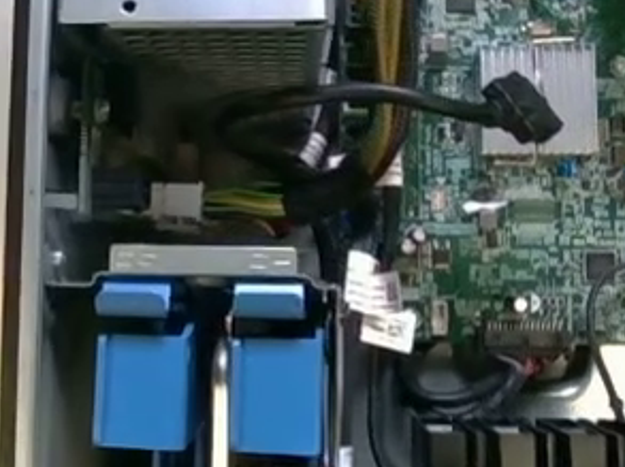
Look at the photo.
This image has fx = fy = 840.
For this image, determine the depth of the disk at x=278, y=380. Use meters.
0.196 m.
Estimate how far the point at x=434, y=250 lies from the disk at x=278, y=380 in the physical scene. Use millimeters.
153 mm.
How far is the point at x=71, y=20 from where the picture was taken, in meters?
0.188 m.
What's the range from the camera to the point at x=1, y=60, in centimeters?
35.8 cm.
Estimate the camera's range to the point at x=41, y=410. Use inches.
7.4 in.
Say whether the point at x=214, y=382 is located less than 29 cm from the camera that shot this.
Yes.
